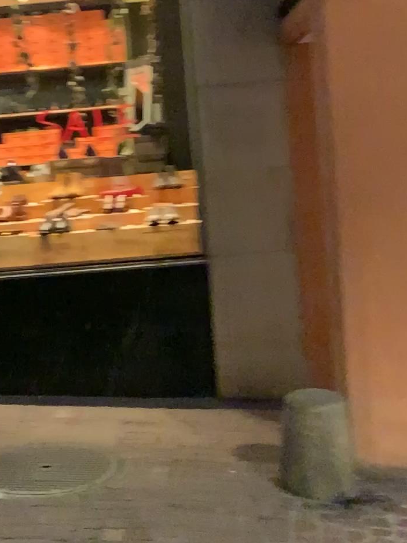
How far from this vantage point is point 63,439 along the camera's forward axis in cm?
476

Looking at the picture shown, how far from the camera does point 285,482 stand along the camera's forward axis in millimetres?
4198

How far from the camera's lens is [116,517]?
377 cm

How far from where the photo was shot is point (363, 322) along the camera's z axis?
4.29m

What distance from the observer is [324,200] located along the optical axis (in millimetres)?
4271

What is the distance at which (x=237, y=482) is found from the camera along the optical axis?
420 cm
